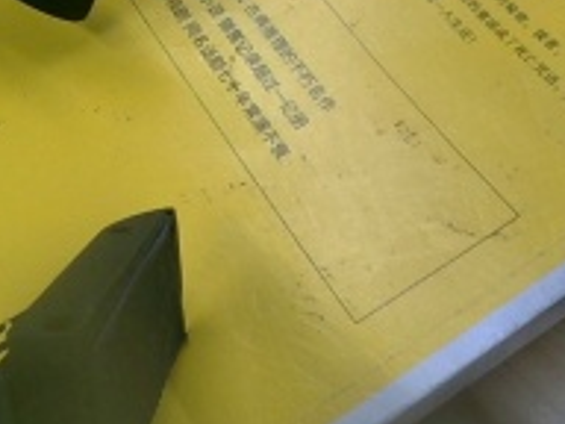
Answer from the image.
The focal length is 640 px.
- Need to know the nearer one: the spot at pixel [30, 381] or the spot at pixel [322, 178].
- the spot at pixel [30, 381]
- Say the depth of the spot at pixel [7, 27]. A rough figure will do. Spell it out.
- five inches
- how about the spot at pixel [75, 116], is it farther than 8 inches from the camera
Reply YES or NO.
- NO
